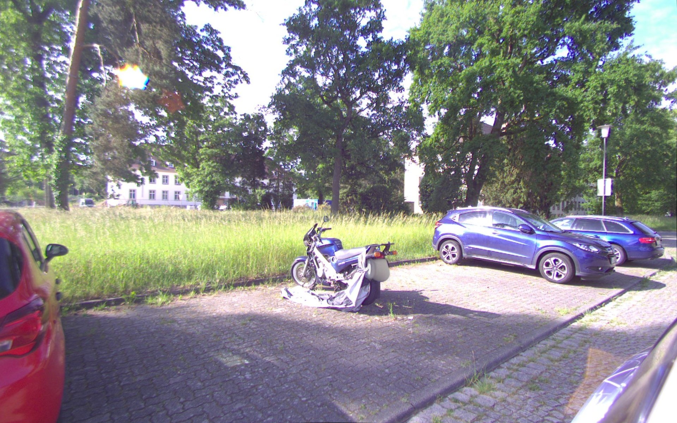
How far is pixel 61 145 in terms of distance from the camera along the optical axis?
63.5ft

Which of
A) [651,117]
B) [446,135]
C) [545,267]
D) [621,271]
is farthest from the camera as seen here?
[651,117]

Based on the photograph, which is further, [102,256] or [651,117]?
[651,117]

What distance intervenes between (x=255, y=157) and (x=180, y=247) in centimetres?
4356

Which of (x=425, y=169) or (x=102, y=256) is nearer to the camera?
(x=102, y=256)

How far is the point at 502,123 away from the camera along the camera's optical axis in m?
30.2

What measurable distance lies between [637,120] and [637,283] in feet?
181

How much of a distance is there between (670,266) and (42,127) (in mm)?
29451

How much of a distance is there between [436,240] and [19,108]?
2538cm

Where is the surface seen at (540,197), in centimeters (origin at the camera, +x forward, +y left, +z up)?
(4250, -2508, 115)

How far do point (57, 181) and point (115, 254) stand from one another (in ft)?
58.9

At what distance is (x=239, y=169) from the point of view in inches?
2055

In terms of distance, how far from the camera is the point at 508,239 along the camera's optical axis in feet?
27.8

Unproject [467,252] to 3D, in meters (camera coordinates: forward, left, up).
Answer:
(9.36, -3.55, -1.17)

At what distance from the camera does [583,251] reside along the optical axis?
7350 mm

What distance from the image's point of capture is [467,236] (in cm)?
931

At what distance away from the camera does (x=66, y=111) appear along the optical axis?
19.2 meters

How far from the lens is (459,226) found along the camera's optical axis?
944 centimetres

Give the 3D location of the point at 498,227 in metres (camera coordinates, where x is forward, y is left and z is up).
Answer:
(8.74, -4.11, -0.48)

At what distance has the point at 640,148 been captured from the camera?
5039cm

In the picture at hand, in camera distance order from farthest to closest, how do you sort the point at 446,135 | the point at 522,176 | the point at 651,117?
the point at 651,117
the point at 522,176
the point at 446,135

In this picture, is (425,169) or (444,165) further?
(425,169)

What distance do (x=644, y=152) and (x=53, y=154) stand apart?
2794 inches
